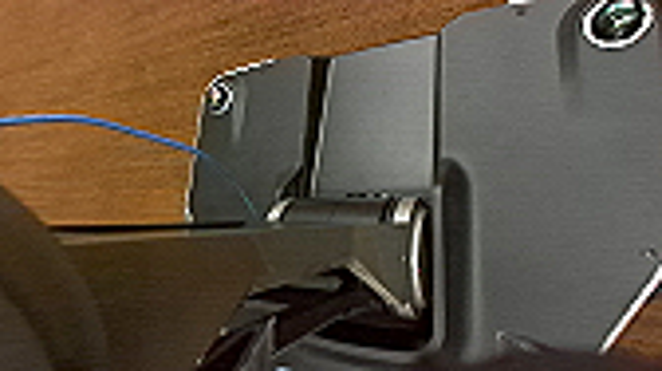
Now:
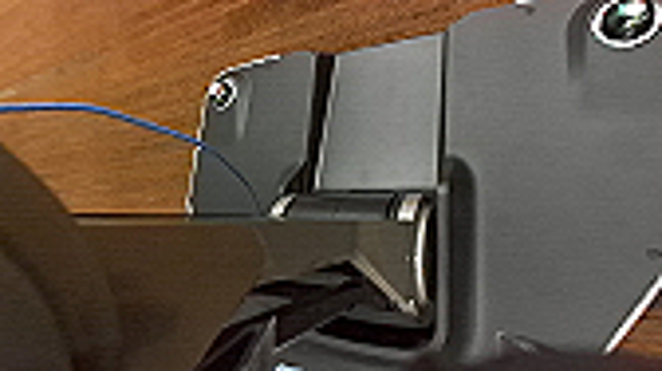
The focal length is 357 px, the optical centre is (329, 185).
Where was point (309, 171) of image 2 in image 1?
[305, 175]
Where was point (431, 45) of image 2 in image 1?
[424, 48]
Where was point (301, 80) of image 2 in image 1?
[296, 82]
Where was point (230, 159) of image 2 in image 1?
[225, 160]
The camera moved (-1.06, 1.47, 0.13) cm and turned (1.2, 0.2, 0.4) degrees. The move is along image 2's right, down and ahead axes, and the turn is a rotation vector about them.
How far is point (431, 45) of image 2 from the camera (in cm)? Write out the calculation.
In image 1: (424, 48)
Lens distortion: small
Without the rotation = (424, 48) rotated by (-1.2, -0.2, -0.4) degrees = (421, 56)
Parallax in y = 56 - 45 = 11 px
Pixels from centre = 56 - 185 = -129 px
Depth = (focal length · move down - pixels from centre · move ahead) / parallax = (357 · 1.47 - (-129) · 0.13) / 11 = (524.79 - (-16.77)) / 11 = 541.56 / 11 = 49.2 cm
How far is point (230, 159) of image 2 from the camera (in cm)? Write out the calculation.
In image 1: (225, 160)
Lens distortion: small
Without the rotation = (225, 160) rotated by (-1.2, -0.2, -0.4) degrees = (224, 168)
Parallax in y = 168 - 159 = 9 px, too small to triangulate
Estimated depth ≈ 58.0 cm
